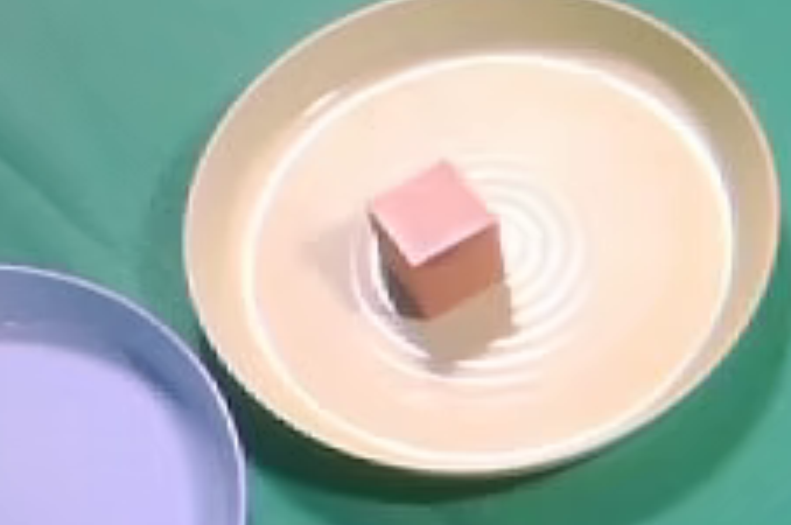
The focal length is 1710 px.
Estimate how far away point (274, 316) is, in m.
0.546
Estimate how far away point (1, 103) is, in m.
0.600
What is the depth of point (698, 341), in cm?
52.8
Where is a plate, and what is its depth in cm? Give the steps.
Position in the image: (670, 190)
Edges: (187, 231), (778, 231)
Size in the image = 778 - 187 = 591 px
Physical size ≈ 18.8 cm
Depth = focal length · physical size / size in the image = 1710 · 18.8 / 591 = 54.4 cm
